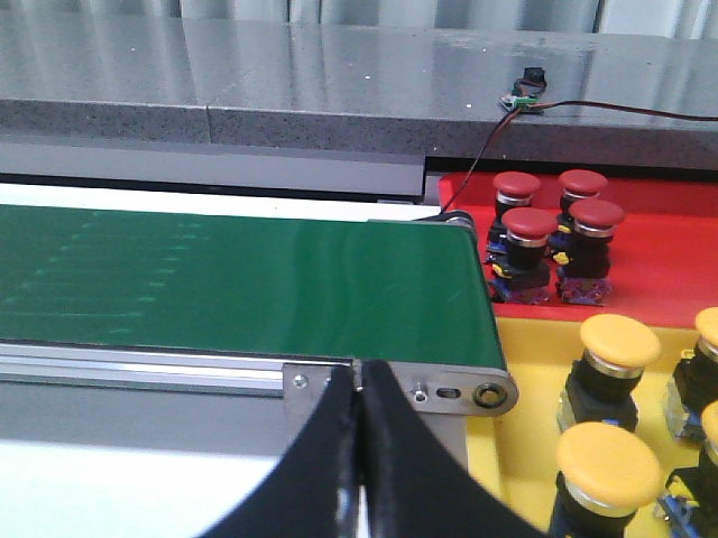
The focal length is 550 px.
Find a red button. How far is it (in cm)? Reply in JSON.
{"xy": [514, 184], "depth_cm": 43.8}
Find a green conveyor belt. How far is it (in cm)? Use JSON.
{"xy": [365, 290], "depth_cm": 32.2}
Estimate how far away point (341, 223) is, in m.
0.393
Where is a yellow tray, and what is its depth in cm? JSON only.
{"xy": [512, 447], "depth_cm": 31.0}
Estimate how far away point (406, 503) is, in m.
0.067
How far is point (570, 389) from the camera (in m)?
0.306
